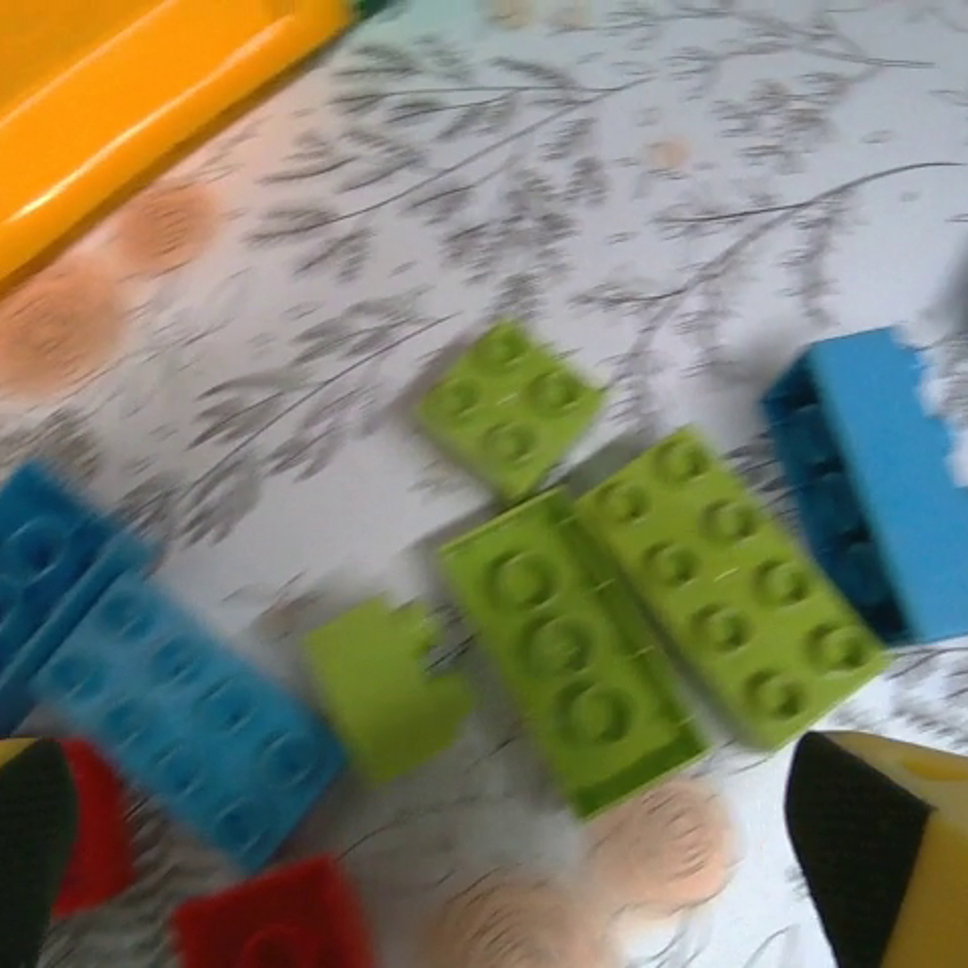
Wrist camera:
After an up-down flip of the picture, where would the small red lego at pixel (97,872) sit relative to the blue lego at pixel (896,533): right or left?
Left
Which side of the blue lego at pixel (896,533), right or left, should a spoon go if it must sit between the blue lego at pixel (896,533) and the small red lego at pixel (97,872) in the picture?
Left
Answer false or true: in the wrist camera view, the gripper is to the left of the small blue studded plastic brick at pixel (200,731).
False
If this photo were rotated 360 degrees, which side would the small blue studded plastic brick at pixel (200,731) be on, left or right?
Left
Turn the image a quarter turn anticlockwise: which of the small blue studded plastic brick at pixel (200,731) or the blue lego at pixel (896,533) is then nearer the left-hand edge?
The blue lego
